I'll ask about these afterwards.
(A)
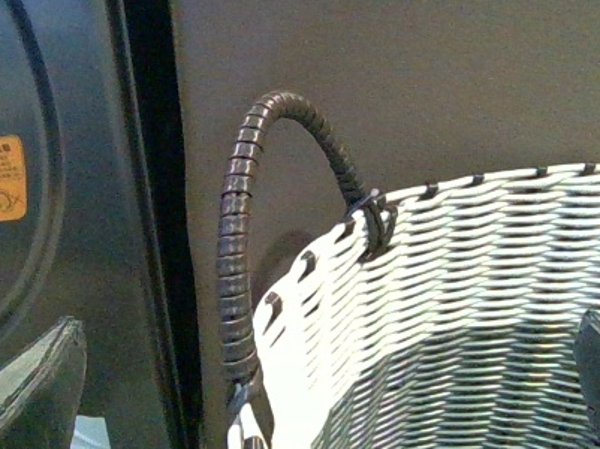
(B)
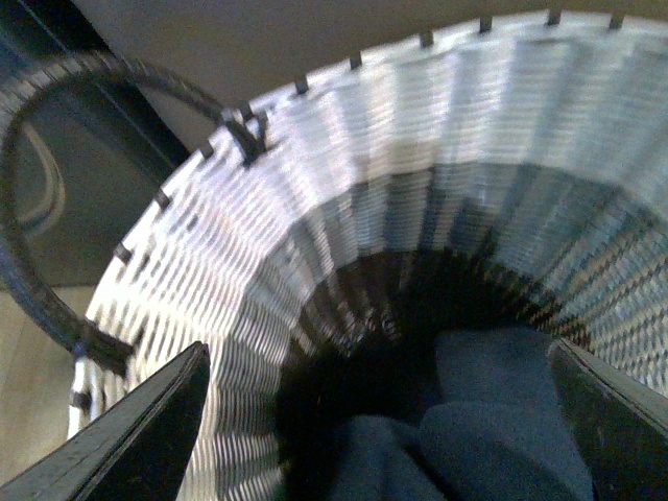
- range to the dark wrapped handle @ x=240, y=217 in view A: 7.9 inches
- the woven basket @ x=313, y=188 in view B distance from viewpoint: 12.8 inches
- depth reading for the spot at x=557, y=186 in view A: 14.8 inches
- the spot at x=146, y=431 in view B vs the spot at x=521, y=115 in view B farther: The spot at x=521, y=115 in view B
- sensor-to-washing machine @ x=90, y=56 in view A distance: 13.1 inches
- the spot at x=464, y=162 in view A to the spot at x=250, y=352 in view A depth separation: 7.0 inches
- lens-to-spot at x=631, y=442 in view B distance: 3.0 inches
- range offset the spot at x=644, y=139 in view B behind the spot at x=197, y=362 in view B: 7.6 inches
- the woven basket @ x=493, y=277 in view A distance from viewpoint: 15.6 inches
